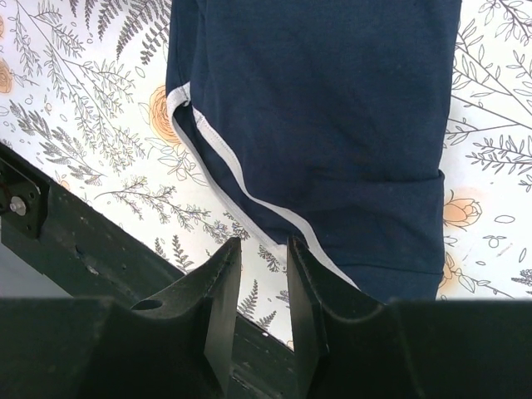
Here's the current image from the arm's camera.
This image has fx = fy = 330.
the navy cloth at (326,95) left or right of hand: right
the navy cloth along-axis offset from fingertips: 0.065m
